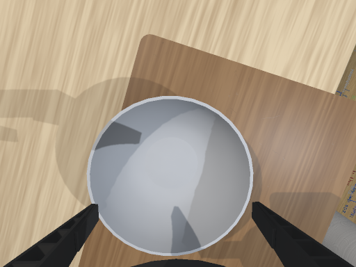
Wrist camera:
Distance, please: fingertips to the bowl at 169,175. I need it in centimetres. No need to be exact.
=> 13 cm
